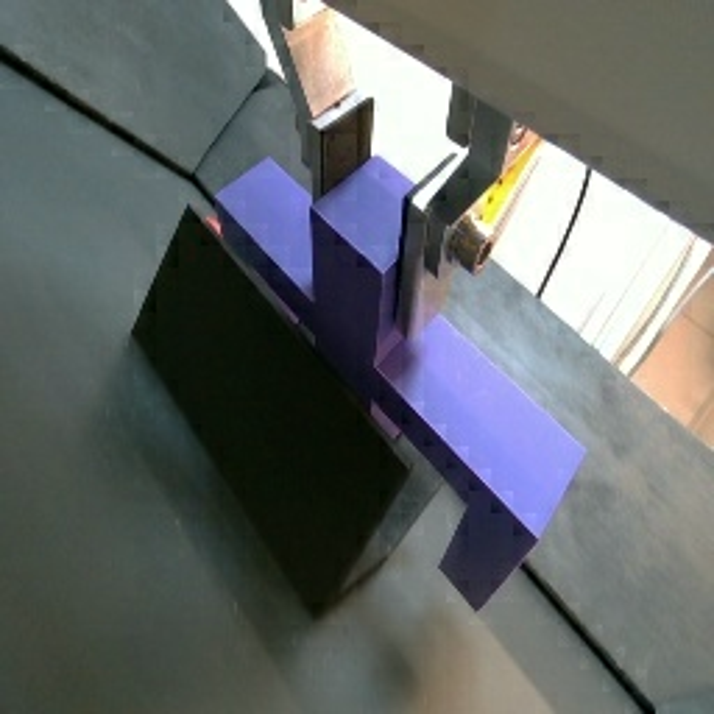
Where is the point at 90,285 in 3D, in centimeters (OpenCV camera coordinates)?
(-11.2, -2.4, 18.8)

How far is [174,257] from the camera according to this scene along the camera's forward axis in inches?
6.96

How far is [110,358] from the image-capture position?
16.1 centimetres

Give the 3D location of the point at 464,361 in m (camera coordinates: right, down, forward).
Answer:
(0.040, 0.000, 0.151)

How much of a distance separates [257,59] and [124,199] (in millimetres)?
387

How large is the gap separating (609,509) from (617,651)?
0.270 feet

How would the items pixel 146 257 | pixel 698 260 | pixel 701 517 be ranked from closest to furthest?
pixel 146 257 < pixel 701 517 < pixel 698 260

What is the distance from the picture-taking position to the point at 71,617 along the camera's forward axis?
89 mm

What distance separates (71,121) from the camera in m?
0.348

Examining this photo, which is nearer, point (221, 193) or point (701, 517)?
point (221, 193)

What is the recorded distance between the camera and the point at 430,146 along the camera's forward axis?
0.565 m

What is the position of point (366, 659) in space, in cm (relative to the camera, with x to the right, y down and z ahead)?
(0.6, 7.3, 14.1)

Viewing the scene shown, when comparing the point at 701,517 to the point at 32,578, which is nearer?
the point at 32,578

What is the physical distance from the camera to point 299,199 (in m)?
0.186

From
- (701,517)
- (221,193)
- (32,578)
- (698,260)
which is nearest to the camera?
(32,578)

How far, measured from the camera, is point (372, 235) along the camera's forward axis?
0.128m

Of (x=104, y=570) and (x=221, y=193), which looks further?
(x=221, y=193)

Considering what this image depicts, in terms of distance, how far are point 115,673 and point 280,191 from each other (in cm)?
14.5

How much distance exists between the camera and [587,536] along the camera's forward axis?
335 mm

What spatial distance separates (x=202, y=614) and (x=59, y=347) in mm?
87

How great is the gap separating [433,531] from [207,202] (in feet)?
1.228

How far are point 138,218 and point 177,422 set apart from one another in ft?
0.578

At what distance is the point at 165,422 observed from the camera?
0.518 feet
